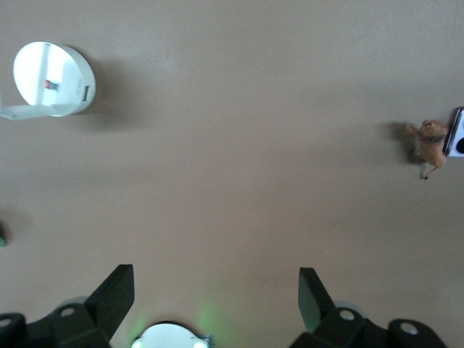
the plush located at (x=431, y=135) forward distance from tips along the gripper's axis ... 27.2 cm
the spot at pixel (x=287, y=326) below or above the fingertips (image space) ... below
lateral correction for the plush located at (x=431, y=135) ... right
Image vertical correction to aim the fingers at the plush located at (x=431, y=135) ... up
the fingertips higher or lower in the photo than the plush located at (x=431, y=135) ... lower
